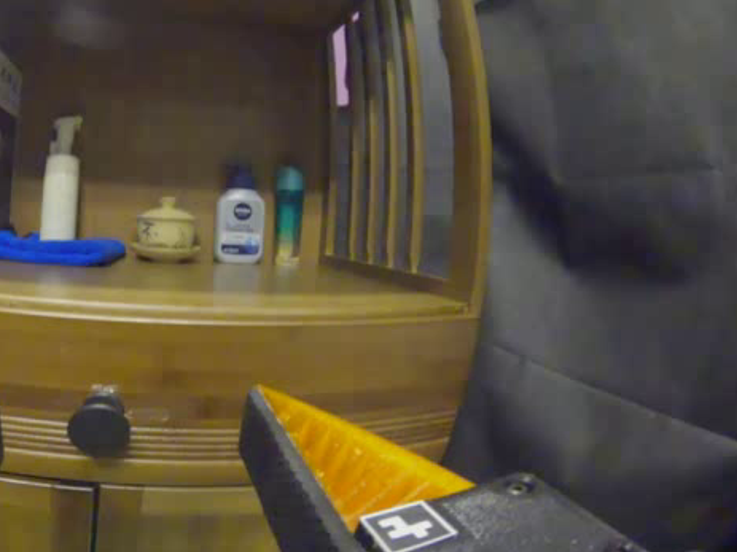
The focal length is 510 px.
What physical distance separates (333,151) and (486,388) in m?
0.623

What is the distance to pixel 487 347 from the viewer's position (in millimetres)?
1006

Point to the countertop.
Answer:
(112, 279)

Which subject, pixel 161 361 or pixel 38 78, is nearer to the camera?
pixel 161 361

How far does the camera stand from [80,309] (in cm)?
28.6

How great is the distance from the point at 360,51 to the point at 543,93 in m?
0.499

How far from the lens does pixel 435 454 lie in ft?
1.323

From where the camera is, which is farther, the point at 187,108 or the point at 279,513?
the point at 187,108

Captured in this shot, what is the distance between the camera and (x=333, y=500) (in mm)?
100

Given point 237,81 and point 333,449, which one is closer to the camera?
point 333,449

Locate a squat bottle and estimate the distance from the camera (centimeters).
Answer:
(239, 221), 63.1 centimeters

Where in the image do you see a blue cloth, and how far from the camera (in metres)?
(51, 250), 0.445 metres

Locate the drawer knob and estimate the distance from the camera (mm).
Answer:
(99, 423), 251 mm

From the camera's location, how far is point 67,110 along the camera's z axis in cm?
54.5

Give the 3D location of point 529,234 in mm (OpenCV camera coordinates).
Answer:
(324, -73, 962)

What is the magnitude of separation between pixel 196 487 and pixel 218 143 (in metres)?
0.500

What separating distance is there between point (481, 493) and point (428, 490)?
0.044ft

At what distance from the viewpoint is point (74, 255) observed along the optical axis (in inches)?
17.74

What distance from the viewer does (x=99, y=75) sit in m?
0.555

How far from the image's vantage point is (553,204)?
2.991ft

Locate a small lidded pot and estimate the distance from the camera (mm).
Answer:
(166,229), 553 mm

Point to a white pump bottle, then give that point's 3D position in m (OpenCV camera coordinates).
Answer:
(61, 180), at (-0.361, -0.129, 0.519)

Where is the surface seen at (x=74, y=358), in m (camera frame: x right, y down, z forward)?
(-0.175, 0.065, 0.277)
